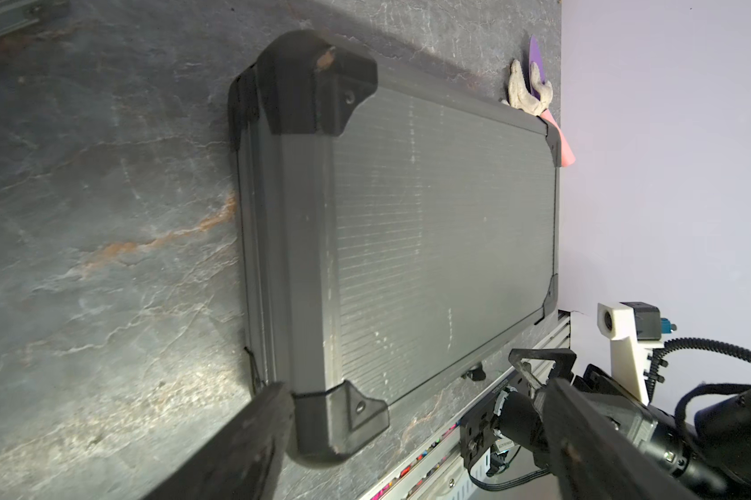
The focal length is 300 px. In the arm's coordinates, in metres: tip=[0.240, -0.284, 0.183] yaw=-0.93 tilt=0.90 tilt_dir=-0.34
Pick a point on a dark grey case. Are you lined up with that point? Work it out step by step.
Dark grey case: pixel (399, 178)
Where the gripper would land, going straight down: (305, 339)
Gap right in the image ≈ 0.055 m
Gap up in the image ≈ 0.077 m
Image right, in the arm's axes = (cos(yaw), sin(yaw)) = (cos(-0.93), sin(-0.93)) = (0.598, -0.802)
Image up, in the arm's axes = (-sin(yaw), cos(yaw)) = (0.802, 0.598)
Move = gap right * image right + gap up * image up = 0.055 * (0.598, -0.802) + 0.077 * (0.802, 0.598) = (0.095, 0.002) m
New position = tip + move = (0.240, -0.284) + (0.095, 0.002) = (0.335, -0.282) m
Length of the move = sqrt(0.095^2 + 0.002^2) = 0.095 m
Lined up (within 0.02 m)? 0.095 >= 0.02, so no
